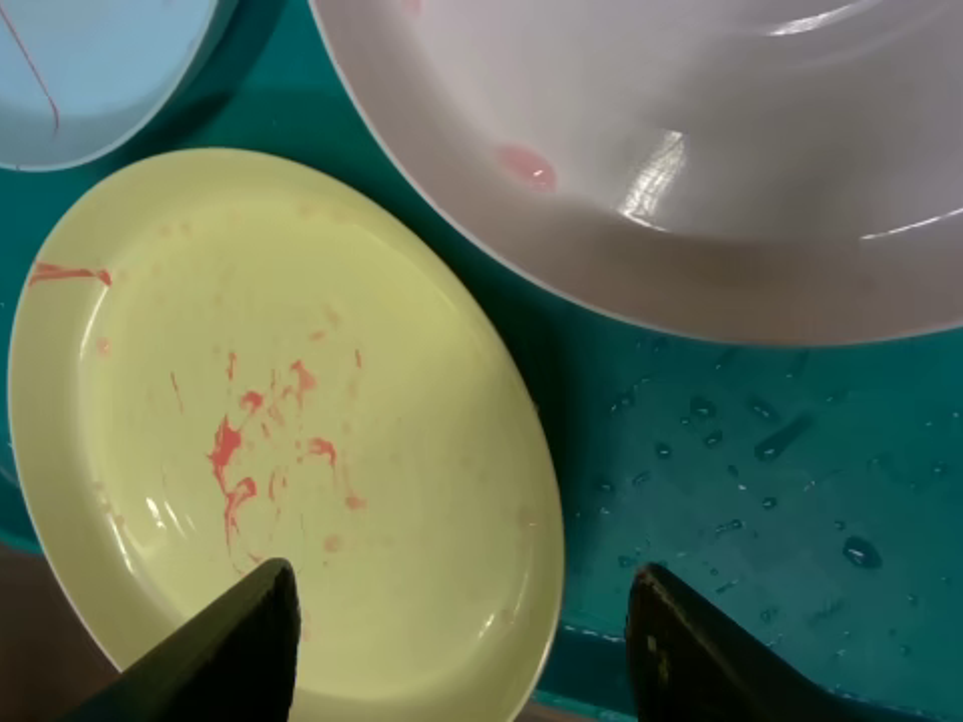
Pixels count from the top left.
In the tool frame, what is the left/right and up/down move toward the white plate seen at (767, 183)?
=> Move 6.1 centimeters right and 4.9 centimeters up.
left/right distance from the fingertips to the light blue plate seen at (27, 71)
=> 13.3 centimeters left, roughly.
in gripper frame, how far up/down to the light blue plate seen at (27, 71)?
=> You'd move 6.9 centimeters up.
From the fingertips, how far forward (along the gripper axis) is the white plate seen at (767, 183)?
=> I'd say 6.1 centimeters.
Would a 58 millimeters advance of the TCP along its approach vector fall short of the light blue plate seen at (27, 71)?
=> yep
